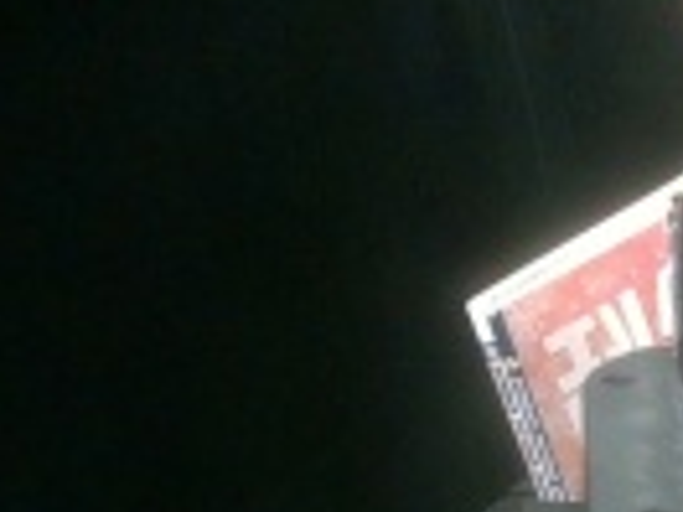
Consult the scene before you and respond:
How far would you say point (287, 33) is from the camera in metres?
1.381

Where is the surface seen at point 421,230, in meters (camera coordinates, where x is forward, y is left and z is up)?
(1.517, -0.111, 0.033)

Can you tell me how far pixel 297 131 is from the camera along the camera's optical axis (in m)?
1.396

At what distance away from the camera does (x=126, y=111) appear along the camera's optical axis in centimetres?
126.8

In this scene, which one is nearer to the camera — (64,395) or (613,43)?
(64,395)

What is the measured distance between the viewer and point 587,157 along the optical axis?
5.002ft

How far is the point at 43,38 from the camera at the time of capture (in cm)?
120.8

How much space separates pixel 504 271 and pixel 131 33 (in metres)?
0.608

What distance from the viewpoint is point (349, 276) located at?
145.6 centimetres

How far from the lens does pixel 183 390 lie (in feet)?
4.342

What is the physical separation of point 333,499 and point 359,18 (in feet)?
1.984

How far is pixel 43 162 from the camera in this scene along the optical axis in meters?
1.218

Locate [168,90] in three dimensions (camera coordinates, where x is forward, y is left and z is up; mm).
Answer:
(1294, 174, 174)

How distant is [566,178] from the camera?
4.998ft

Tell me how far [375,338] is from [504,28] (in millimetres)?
429

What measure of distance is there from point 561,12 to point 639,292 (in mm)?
1205

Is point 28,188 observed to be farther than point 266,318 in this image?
No

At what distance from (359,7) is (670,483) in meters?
1.392

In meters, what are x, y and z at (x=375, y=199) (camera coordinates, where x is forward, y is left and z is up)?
(1.470, -0.049, 0.071)

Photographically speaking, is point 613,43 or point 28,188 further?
point 613,43

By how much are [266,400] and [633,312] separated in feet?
3.626
